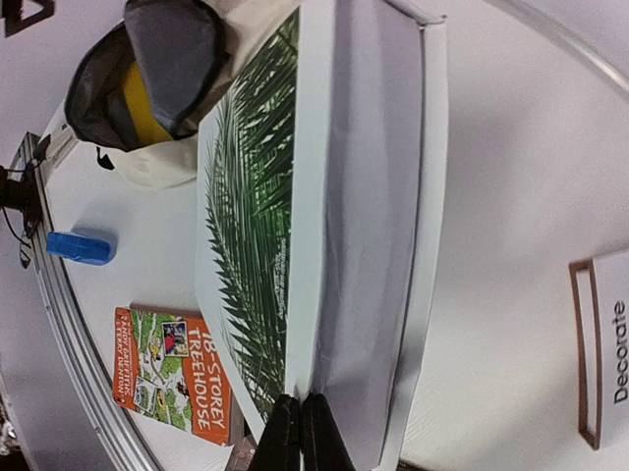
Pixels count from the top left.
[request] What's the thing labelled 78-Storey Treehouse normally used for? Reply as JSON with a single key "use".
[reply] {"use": "reading"}
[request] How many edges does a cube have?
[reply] A cube has 12 edges.
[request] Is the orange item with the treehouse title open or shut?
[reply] Shut
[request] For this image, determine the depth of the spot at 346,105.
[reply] 7.5 centimetres.
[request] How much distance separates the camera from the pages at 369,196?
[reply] Around 8.0 centimetres.
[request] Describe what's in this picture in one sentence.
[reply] A white box-like object with a green palm-leaf picture on it sits on a white surface, with an orange children's book, a small blue object, a dark grey and yellow fabric item and a white item reading "Decorate" around it.
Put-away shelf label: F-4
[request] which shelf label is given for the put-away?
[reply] F-4
